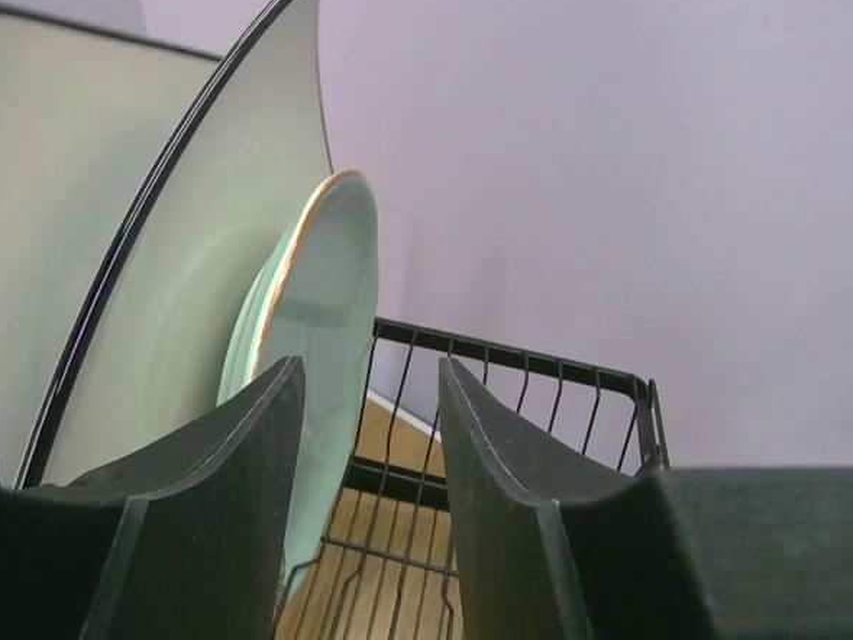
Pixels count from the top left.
<question>How far away from the viewer does the plate seen at (310, 306) sit?</question>
<answer>roughly 10.3 inches</answer>
<question>In this picture, the plate seen at (310, 306) is left of the gripper or right?</question>
<answer>left</answer>
